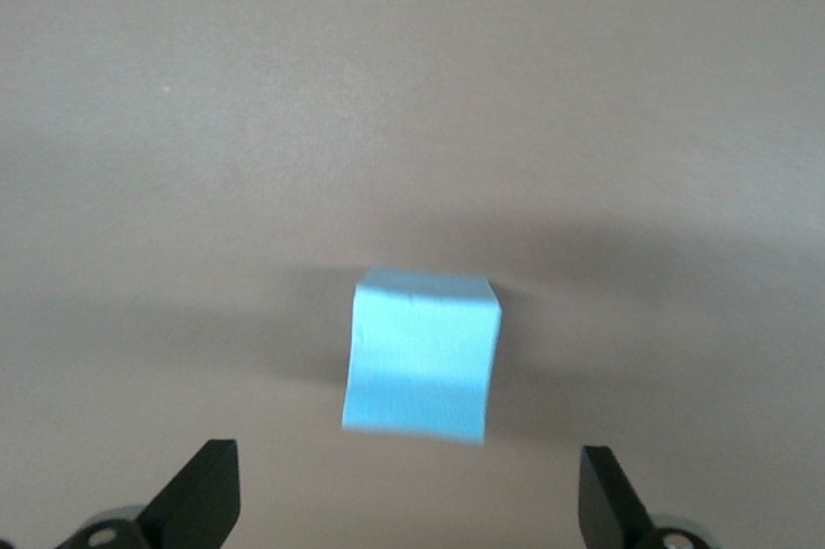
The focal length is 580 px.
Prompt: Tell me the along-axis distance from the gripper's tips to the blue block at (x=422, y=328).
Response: 6.9 centimetres

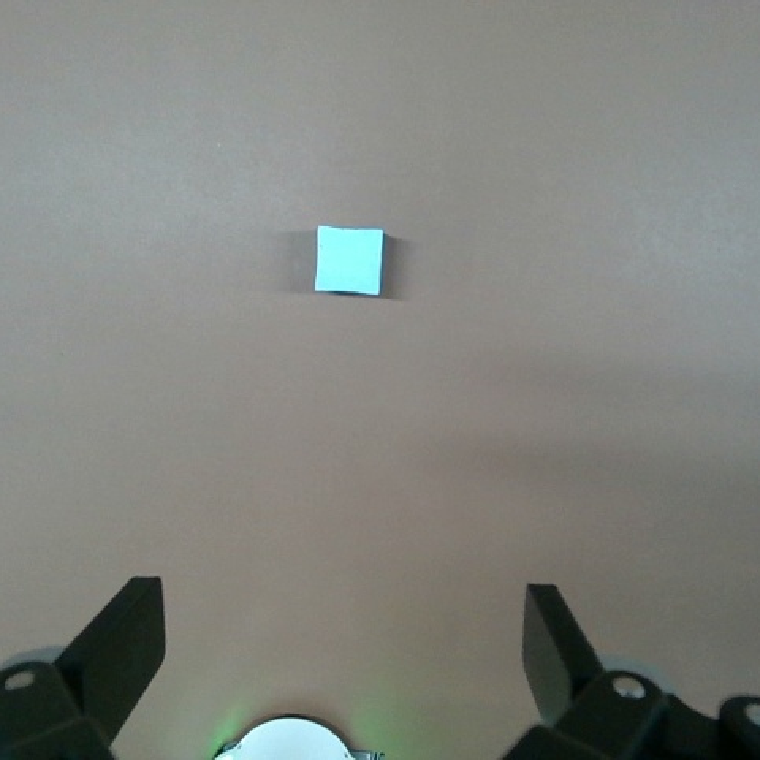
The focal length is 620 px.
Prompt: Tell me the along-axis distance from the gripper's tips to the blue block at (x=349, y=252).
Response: 41.5 centimetres

